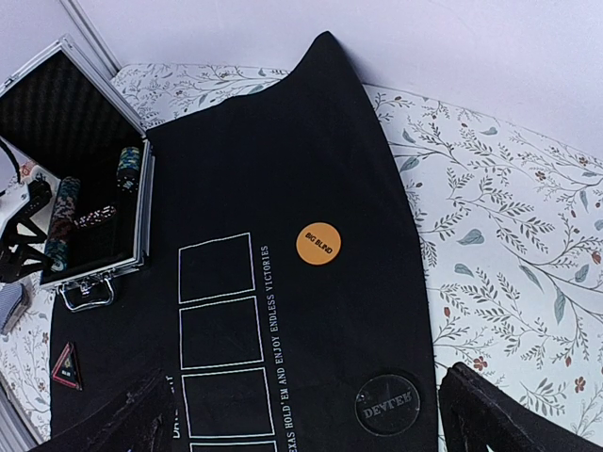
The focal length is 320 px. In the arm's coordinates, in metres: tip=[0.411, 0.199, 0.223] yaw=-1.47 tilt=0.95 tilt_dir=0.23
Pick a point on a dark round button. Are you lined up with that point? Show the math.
Dark round button: pixel (388, 404)
Spot straight below the gripper: (348, 384)
Offset right in the image ~ 0.037 m
Offset up in the image ~ -0.022 m
Image right, in the arm's axes = (cos(yaw), sin(yaw)) = (cos(-1.47), sin(-1.47)) = (0.101, -0.995)
Image up, in the arm's axes = (-sin(yaw), cos(yaw)) = (0.995, 0.101)
Move = offset right * image right + offset up * image up = 0.037 * (0.101, -0.995) + (-0.022) * (0.995, 0.101) = (-0.018, -0.039) m
New position = tip + move = (0.411, 0.199) + (-0.018, -0.039) = (0.393, 0.160) m
Length of the move = sqrt((-0.018)**2 + (-0.039)**2) = 0.043 m
Lined up (within 0.02 m)? 0.043 >= 0.02, so no
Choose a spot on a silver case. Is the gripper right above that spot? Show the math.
Silver case: pixel (104, 275)
Spot straight below the gripper: (348, 384)
Offset right in the image ~ -0.294 m
Offset up in the image ~ 0.116 m
Image right, in the arm's axes = (cos(yaw), sin(yaw)) = (cos(-1.47), sin(-1.47)) = (0.101, -0.995)
Image up, in the arm's axes = (-sin(yaw), cos(yaw)) = (0.995, 0.101)
Move = offset right * image right + offset up * image up = -0.294 * (0.101, -0.995) + 0.116 * (0.995, 0.101) = (0.086, 0.304) m
New position = tip + move = (0.411, 0.199) + (0.086, 0.304) = (0.497, 0.503) m
Length of the move = sqrt(0.086**2 + 0.304**2) = 0.316 m
Lined up (within 0.02 m)? 0.316 >= 0.02, so no
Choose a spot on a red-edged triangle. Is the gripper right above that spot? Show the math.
Red-edged triangle: pixel (66, 371)
Spot straight below the gripper: (348, 384)
Offset right in the image ~ -0.373 m
Offset up in the image ~ -0.015 m (as if seen from straight overhead; perspective puts the point's pixel above the landing spot)
Image right, in the arm's axes = (cos(yaw), sin(yaw)) = (cos(-1.47), sin(-1.47)) = (0.101, -0.995)
Image up, in the arm's axes = (-sin(yaw), cos(yaw)) = (0.995, 0.101)
Move = offset right * image right + offset up * image up = -0.373 * (0.101, -0.995) + (-0.015) * (0.995, 0.101) = (-0.053, 0.370) m
New position = tip + move = (0.411, 0.199) + (-0.053, 0.370) = (0.358, 0.569) m
Length of the move = sqrt((-0.053)**2 + 0.370**2) = 0.374 m
Lined up (within 0.02 m)? 0.374 >= 0.02, so no
